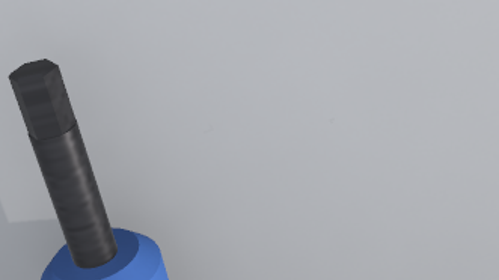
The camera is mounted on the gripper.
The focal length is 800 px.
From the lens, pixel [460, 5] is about 13.0 cm away.
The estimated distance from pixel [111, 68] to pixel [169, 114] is 1.3 cm.
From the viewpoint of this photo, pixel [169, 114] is 13.3 cm away.
